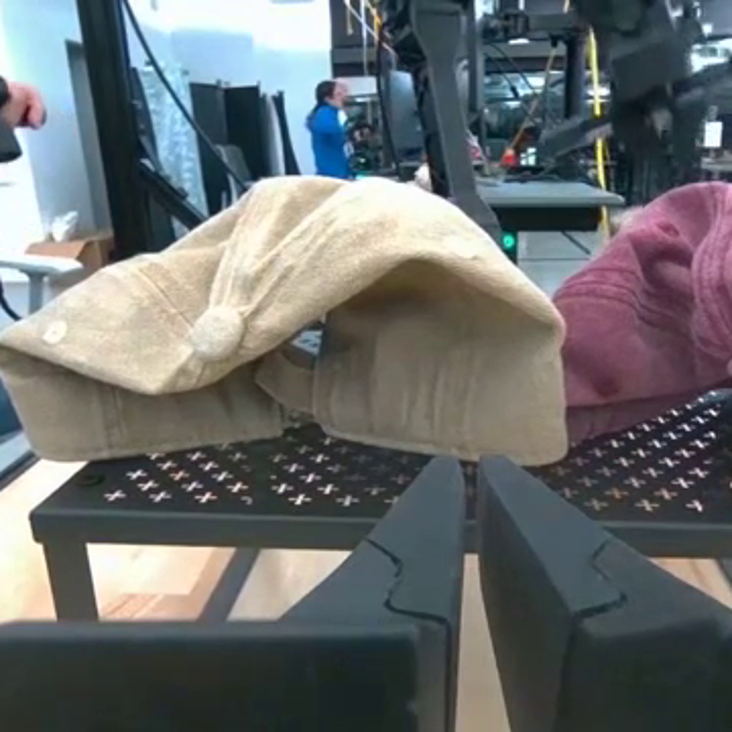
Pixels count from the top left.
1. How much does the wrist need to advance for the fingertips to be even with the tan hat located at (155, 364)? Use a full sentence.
Depth-wise, along the approach, the tan hat located at (155, 364) lies in front of the fingers by 0.127 m.
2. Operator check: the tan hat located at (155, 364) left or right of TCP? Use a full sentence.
The tan hat located at (155, 364) lies to the gripper's left.
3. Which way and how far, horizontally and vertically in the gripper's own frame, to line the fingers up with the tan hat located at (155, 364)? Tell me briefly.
Shift 0.104 m left and 0.027 m down.
